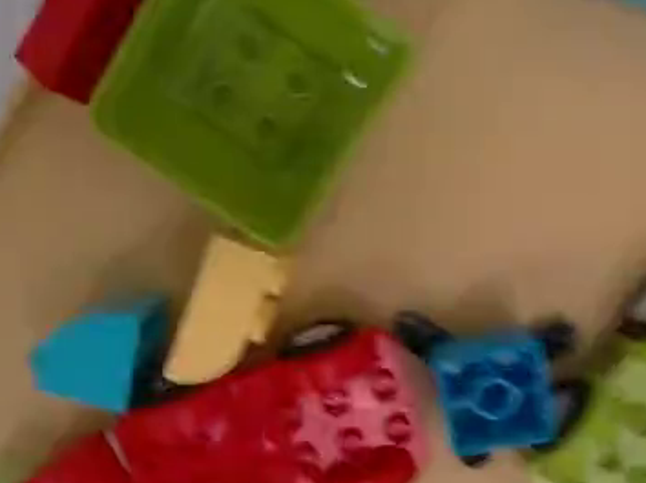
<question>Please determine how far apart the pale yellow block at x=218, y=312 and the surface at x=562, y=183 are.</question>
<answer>About 12 centimetres</answer>
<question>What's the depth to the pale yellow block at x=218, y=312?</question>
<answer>About 21 centimetres</answer>
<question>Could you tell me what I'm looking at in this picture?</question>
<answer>This is a slightly blurry close-up of colourful plastic building-toy pieces on a tan surface. There is a green square piece with rounded corners, a pale yellow block, some blue pieces and a large red piece with studs. Part of a lime green piece shows at the right edge, and some dark, wheel-like parts are near the bottom.</answer>
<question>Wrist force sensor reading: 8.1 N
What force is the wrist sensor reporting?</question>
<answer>The wrist sensor is reporting 8.1 N.</answer>
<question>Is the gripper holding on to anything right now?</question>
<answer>No gripper or grasp is visible.</answer>
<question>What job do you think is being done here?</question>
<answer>Possibly sorting or picking up toy pieces.</answer>
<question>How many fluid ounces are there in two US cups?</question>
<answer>16 fluid ounces</answer>
